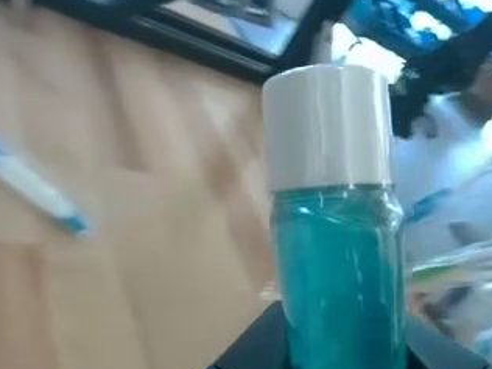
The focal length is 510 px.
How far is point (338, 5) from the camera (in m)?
0.583
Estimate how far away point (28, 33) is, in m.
0.413
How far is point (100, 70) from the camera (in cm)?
43.4
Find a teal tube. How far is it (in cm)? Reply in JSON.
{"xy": [338, 221], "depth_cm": 8.1}
